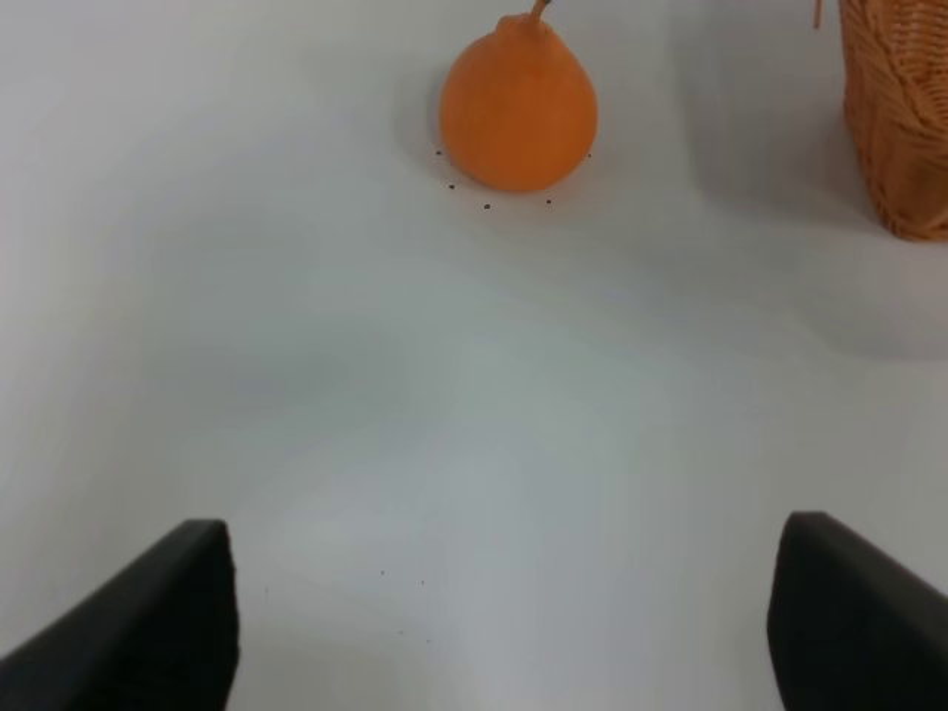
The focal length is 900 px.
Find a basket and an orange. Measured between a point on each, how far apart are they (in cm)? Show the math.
Basket: at (898, 119), depth ≈ 42.4 cm
Orange: at (519, 107), depth ≈ 44.8 cm
Offset in the image plane ≈ 17.7 cm
Depth offset = 44.8 - 42.4 = 2.4 cm
Total distance = √(offset in the image plane² + depth offset²) = √(17.7² + 2.4²) = 17.9 cm
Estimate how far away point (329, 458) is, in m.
0.405
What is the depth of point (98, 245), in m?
0.469
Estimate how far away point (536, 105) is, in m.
0.447
